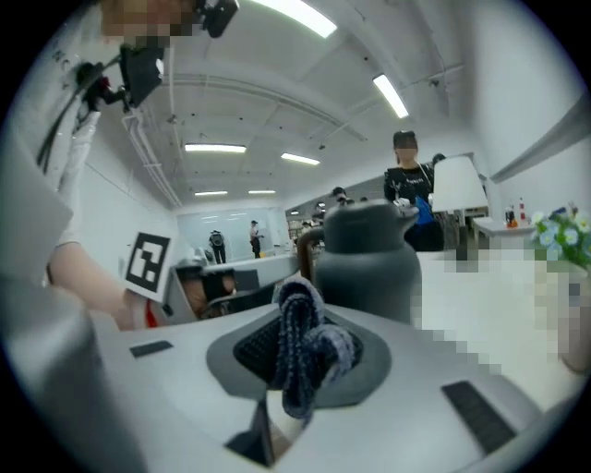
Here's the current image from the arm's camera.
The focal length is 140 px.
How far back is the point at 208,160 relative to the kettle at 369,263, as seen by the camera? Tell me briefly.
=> It's 3.82 m deeper.
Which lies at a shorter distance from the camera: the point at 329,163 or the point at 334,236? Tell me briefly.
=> The point at 334,236, by the look of it.
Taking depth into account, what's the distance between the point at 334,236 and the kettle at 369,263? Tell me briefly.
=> It comes to 0.05 m.
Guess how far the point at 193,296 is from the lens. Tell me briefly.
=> It's roughly 0.12 m from the lens.
